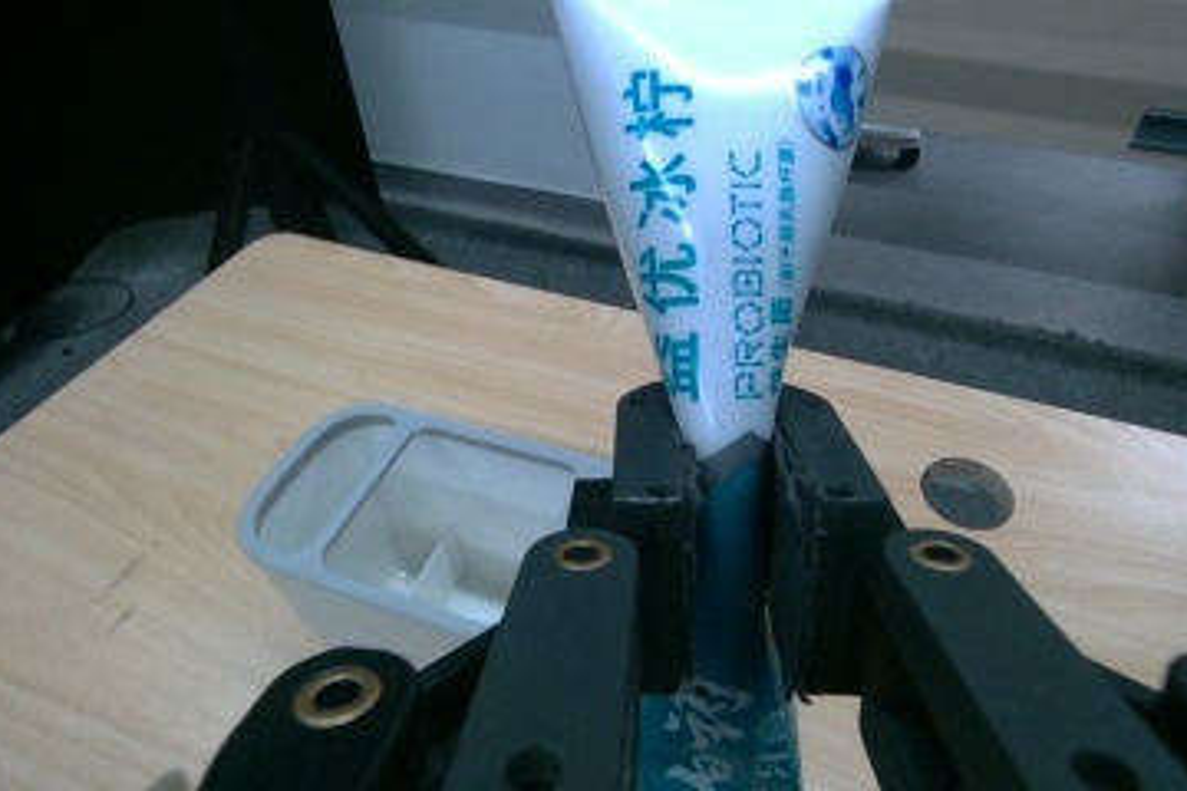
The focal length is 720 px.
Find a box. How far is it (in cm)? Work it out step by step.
Position in the image: (278, 528)
Opposite edges: (318, 634), (470, 427)
Size in pixels = √((470 − 318)² + (634 − 427)²) = 257 px
Actual size ≈ 9.6 cm
Depth = focal length × actual size / size in pixels = 720 × 9.6 / 257 = 26.9 cm
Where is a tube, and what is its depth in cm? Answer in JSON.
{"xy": [733, 212], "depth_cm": 7.9}
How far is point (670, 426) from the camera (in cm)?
9.1
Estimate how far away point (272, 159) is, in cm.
135.8
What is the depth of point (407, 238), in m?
1.482
